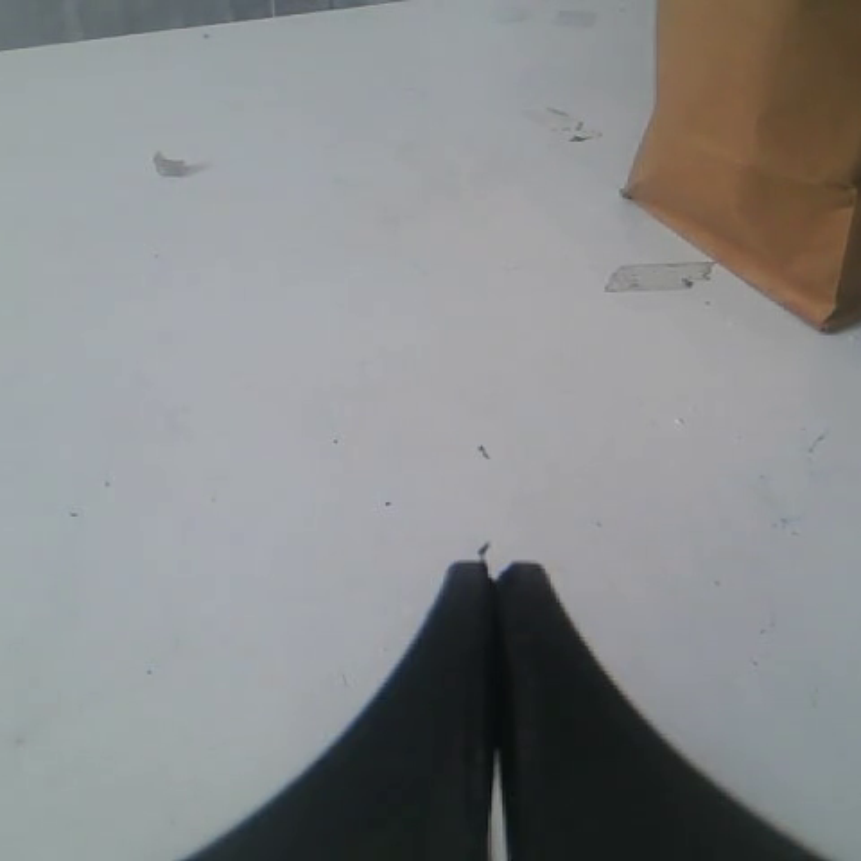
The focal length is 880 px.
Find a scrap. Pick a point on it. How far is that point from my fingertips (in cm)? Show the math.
Where the fingertips would meet: pixel (498, 626), depth ≈ 12.0 cm
Scrap: pixel (659, 277), depth ≈ 40.0 cm
Forward = object depth - fingertip depth = 40.0 - 12.0 = 28.0 cm
Right of the fingertips ≈ 7.7 cm
Down from the fingertips ≈ -8.4 cm
Distance = sqrt(forward^2 + right^2 + down^2) = sqrt(28.0^2 + 7.7^2 + (-8.4)^2) = 30.2 cm
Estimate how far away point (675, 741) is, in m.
0.23
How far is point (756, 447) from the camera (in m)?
0.32
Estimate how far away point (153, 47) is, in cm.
63.1
